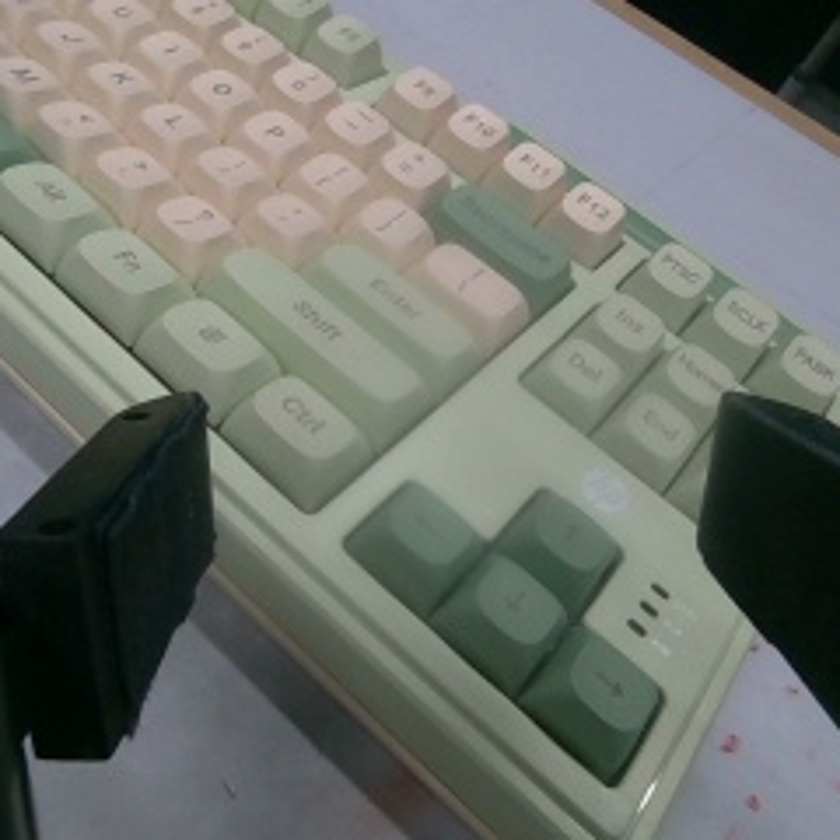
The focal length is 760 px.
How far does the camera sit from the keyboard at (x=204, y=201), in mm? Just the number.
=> 168
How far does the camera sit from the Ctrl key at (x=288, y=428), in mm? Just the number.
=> 133
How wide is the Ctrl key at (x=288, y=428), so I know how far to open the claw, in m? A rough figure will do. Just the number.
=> 0.02
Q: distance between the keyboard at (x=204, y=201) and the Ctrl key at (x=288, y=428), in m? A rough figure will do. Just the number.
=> 0.07
